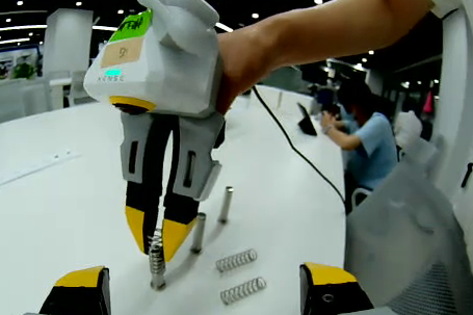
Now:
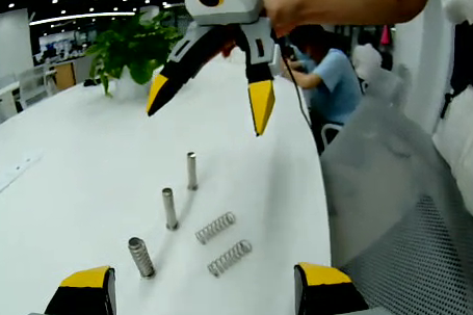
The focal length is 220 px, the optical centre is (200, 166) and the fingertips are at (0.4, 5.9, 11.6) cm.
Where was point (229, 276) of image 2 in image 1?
[239, 308]
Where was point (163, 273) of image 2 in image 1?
[176, 290]
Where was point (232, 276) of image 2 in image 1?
[242, 307]
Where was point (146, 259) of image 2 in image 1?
[162, 270]
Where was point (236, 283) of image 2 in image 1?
out of view
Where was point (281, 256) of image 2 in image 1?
[292, 298]
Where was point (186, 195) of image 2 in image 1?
[215, 225]
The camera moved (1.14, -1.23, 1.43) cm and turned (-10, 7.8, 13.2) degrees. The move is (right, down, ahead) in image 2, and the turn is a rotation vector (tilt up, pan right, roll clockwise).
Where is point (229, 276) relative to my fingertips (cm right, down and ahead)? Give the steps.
Same point in image 1: (239, 308)
Lens distortion: too large to triangulate
Depth by eye ≈ 20.7 cm
Right of the camera ≈ 3.0 cm
Down from the camera ≈ 11.4 cm
From the fingertips = (right, down, depth) − fingertips = (3.0, 11.4, 20.7) − (0.4, 5.9, 11.6) = (2.6, 5.5, 9.1) cm
Between the fingers? no
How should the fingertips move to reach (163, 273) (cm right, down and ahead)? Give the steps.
Same point in image 1: (176, 290)
Lens distortion: too large to triangulate
Depth by eye ≈ 21.0 cm
Right of the camera ≈ -3.9 cm
Down from the camera ≈ 11.3 cm
From the fingertips = (right, down, depth) − fingertips = (-3.9, 11.3, 21.0) − (0.4, 5.9, 11.6) = (-4.3, 5.4, 9.4) cm
Between the fingers? no
